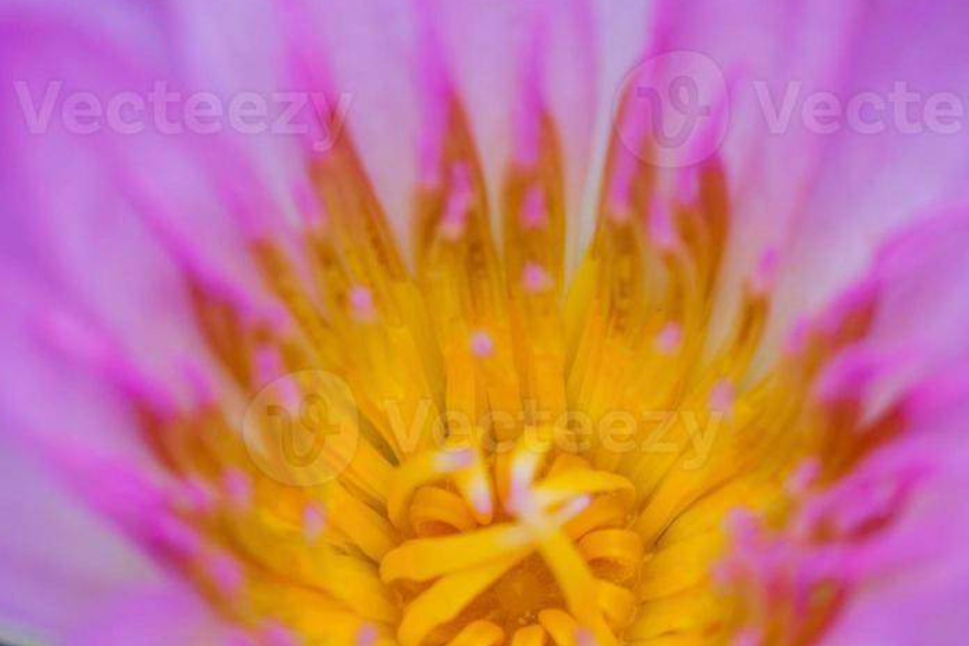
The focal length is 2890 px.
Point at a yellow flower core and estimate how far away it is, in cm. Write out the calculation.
Position in the image: (506, 472)
Opposite edges: (205, 588), (868, 318)
Apparent span = sqrt((868 - 205)^2 + (588 - 318)^2) = 716 px
Actual span: about 3.0 cm
Depth = focal length * actual span / apparent span = 2890 * 3.0 / 716 = 12.1 cm
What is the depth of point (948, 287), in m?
0.11
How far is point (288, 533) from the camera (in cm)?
11.9
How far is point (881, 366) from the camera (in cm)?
10.9
